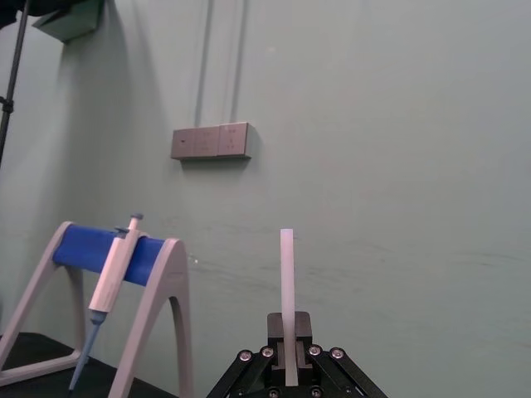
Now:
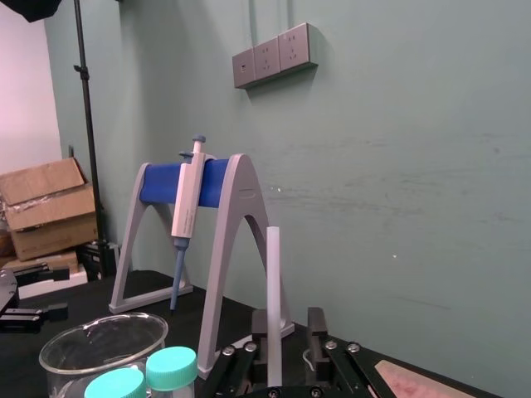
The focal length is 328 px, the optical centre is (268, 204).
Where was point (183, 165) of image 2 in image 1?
[116, 239]
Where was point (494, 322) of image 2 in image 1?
out of view
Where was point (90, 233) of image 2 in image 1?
out of view
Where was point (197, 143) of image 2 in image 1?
[133, 220]
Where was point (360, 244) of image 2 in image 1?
[266, 325]
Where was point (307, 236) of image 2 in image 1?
[216, 311]
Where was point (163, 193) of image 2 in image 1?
[84, 259]
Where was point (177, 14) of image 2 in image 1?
[125, 75]
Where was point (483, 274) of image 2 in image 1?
[365, 363]
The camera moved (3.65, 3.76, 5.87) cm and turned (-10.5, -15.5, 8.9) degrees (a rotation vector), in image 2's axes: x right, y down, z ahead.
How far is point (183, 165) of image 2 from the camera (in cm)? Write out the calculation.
In image 1: (116, 239)
Lens distortion: small
Without the rotation = (116, 239) rotated by (10.5, 15.5, -8.9) degrees = (216, 193)
Shift in x = 216 - 183 = 33 px
Pixels from centre = 216 - 268 = -52 px
Depth = (focal length * move right - pixels from centre * move ahead) / shift = (328 * 3.65 - (-52) * 5.87) / 33 = (1197.2 - (-305.24)) / 33 = 1502.44 / 33 = 45.5 cm
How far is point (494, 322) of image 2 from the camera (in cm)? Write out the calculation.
In image 1: out of view, so can't triangulate
Estimated depth ~ 56.1 cm
